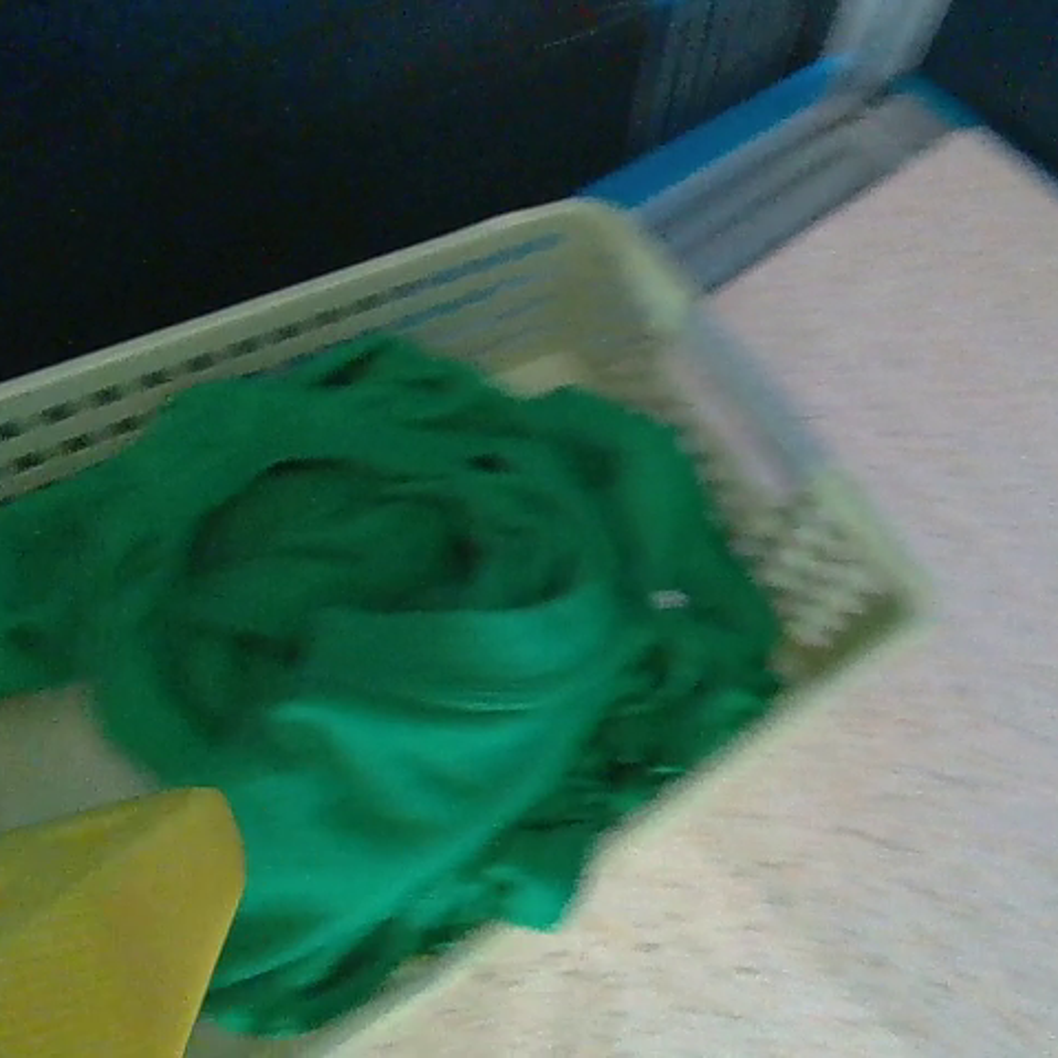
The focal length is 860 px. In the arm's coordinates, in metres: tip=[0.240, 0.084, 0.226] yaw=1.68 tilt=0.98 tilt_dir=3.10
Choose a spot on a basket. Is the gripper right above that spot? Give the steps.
Basket: at (497, 254)
Spot straight below the gripper: (547, 921)
Gap right in the image ≈ -0.033 m
Gap up in the image ≈ 0.234 m
Image right, in the arm's axes = (cos(yaw), sin(yaw)) = (cos(1.68), sin(1.68)) = (-0.109, 0.994)
Image up, in the arm's axes = (-sin(yaw), cos(yaw)) = (-0.994, -0.109)
Move = gap right × image right + gap up × image up = -0.033 × (-0.109, 0.994) + 0.234 × (-0.994, -0.109) = (-0.229, -0.058) m
New position = tip + move = (0.240, 0.084) + (-0.229, -0.058) = (0.011, 0.026) m
Length of the move = √((-0.229)² + (-0.058)²) = 0.236 m
Lined up (within 0.02 m)? 0.236 ≥ 0.02, so no
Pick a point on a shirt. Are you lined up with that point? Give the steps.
Shirt: at (386, 662)
Spot straight below the gripper: (547, 921)
Gap right in the image ≈ -0.044 m
Gap up in the image ≈ 0.056 m
Image right, in the arm's axes = (cos(yaw), sin(yaw)) = (cos(1.68), sin(1.68)) = (-0.109, 0.994)
Image up, in the arm's axes = (-sin(yaw), cos(yaw)) = (-0.994, -0.109)
Move = gap right × image right + gap up × image up = -0.044 × (-0.109, 0.994) + 0.056 × (-0.994, -0.109) = (-0.051, -0.050) m
New position = tip + move = (0.240, 0.084) + (-0.051, -0.050) = (0.189, 0.034) m
Length of the move = √((-0.051)² + (-0.050)²) = 0.071 m
Lined up (within 0.02 m)? 0.071 ≥ 0.02, so no
